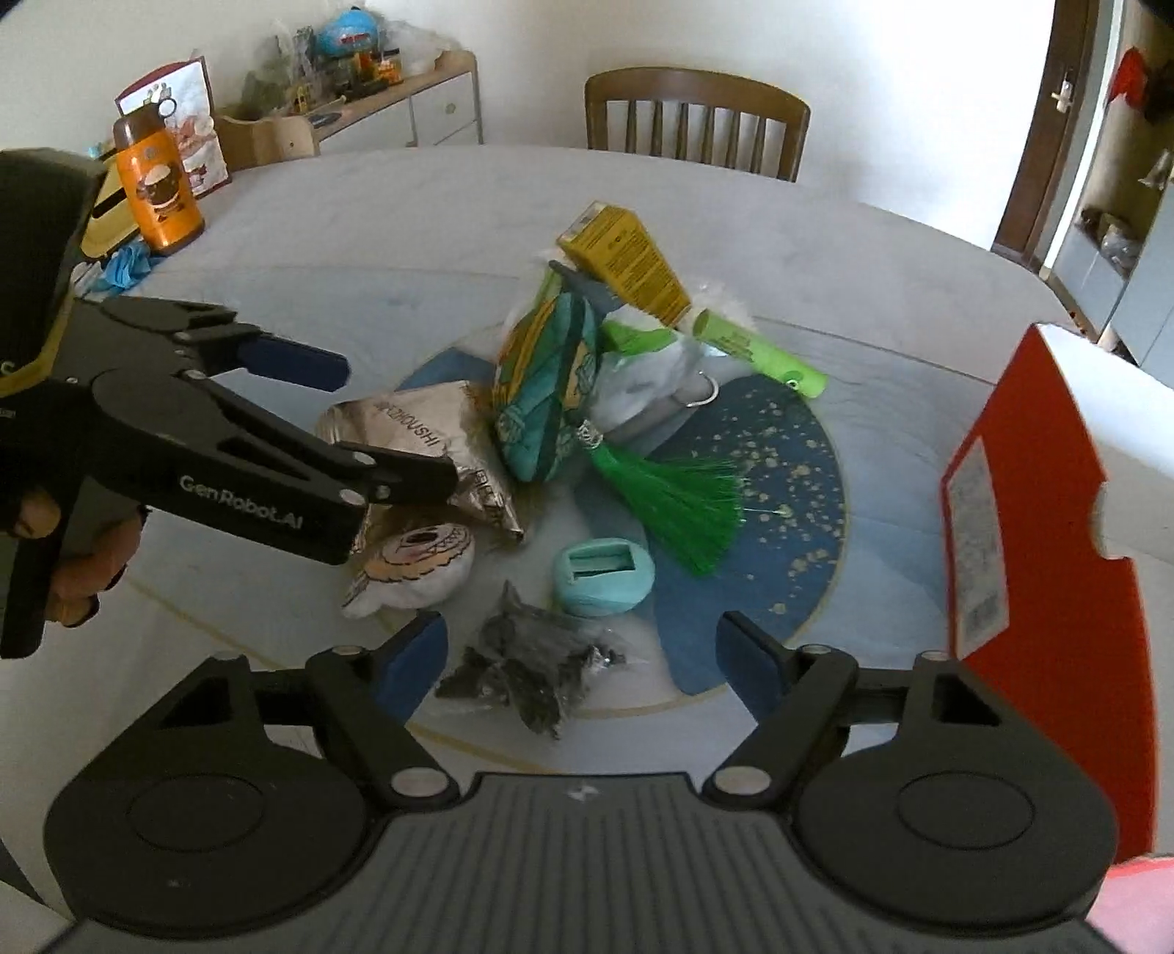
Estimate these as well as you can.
Prompt: Please work out how wide the teal round gadget at column 601, row 577 is.
Response: Roughly 1.5 inches.

Prompt: Pick the farther one: the yellow carton at column 609, row 243 or the teal round gadget at column 601, row 577.
Response: The yellow carton.

